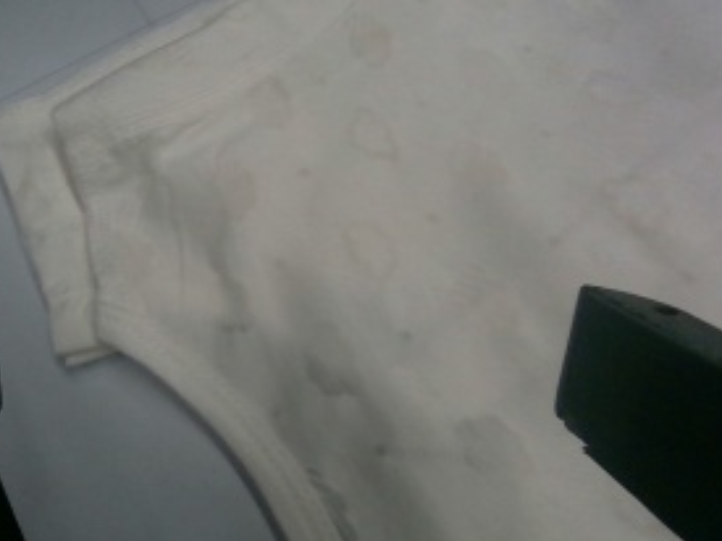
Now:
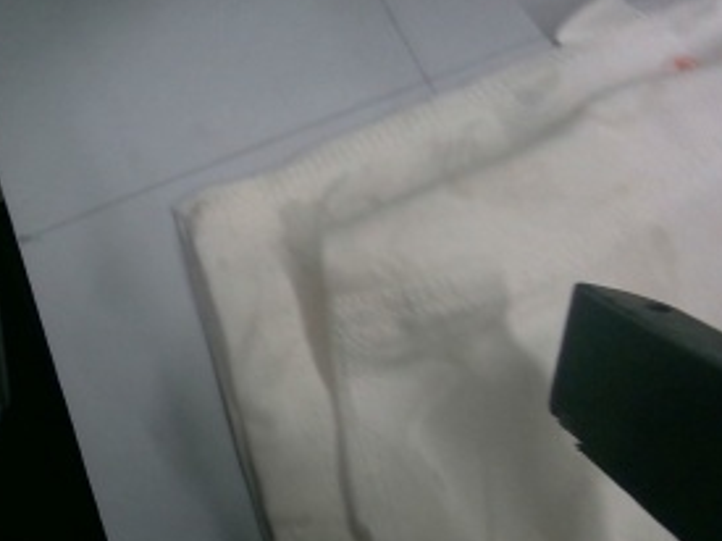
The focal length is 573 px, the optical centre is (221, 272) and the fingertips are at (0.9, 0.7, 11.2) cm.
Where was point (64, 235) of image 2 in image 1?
out of view
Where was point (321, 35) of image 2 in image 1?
[80, 6]
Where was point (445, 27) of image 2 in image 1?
out of view
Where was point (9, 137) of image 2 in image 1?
out of view
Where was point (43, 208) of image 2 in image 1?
out of view
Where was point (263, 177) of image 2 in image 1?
[39, 95]
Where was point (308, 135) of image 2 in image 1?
[70, 66]
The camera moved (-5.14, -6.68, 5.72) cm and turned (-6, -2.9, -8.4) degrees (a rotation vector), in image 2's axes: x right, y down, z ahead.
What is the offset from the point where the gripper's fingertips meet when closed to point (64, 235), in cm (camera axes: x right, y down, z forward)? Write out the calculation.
Match in image 1: out of view, so can't triangulate
Estimated depth ≈ 13.7 cm
Right of the camera = (x − centre x) × depth ÷ focal length = (64 − 221) × 13.7 ÷ 573 = -3.8 cm
Down from the camera = (y − centre y) × depth ÷ focal length = (235 − 272) × 13.7 ÷ 573 = -0.9 cm
From the fingertips = (right, down, depth) − fingertips = (-3.8, -0.9, 13.7) − (0.9, 0.7, 11.2) = (-4.7, -1.6, 2.5) cm
Between the fingers? no
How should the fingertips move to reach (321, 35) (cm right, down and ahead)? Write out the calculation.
Match in image 1: (80, 6)
Lens distortion: small
Without the rotation = (80, 6) rotated by (6, 2.9, 8.4) degrees = (150, -85)
Disparity in x = 150 − 321 = -171 px
Pixels from centre = 150 − 221 = -71 px
Depth = (focal length × move right − pixels from centre × move ahead) ÷ disparity = (573 × (-5.14) − (-71) × 5.72) ÷ (-171) = (-2945.22 − (-406.12)) ÷ (-171) = -2539.1 ÷ (-171) = 14.8 cm
Right of the camera = (x − centre x) × depth ÷ focal length = (321 − 221) × 14.8 ÷ 573 = 2.6 cm
Down from the camera = (y − centre y) × depth ÷ focal length = (35 − 272) × 14.8 ÷ 573 = -6.1 cm
From the fingertips = (right, down, depth) − fingertips = (2.6, -6.1, 14.8) − (0.9, 0.7, 11.2) = (1.7, -6.8, 3.6) cm
Between the fingers? no
